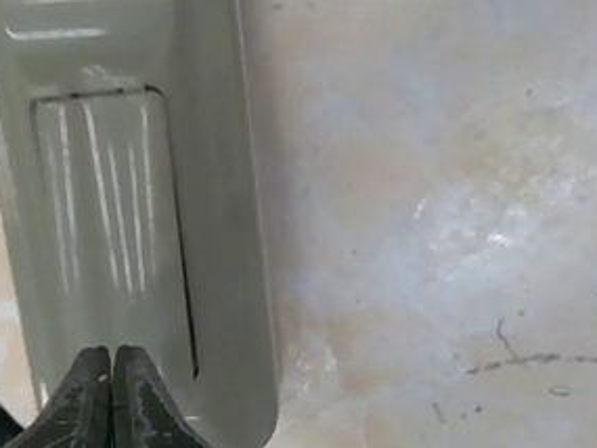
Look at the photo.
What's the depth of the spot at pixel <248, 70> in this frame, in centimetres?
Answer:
Roughly 17.4 centimetres.
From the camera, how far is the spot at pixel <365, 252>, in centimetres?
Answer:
Roughly 18.4 centimetres.
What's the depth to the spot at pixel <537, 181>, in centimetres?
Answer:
Roughly 18.0 centimetres.
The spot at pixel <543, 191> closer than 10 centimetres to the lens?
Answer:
No.
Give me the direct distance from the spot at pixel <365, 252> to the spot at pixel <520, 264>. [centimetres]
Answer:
Roughly 2.9 centimetres.
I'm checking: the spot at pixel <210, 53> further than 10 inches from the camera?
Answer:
No.
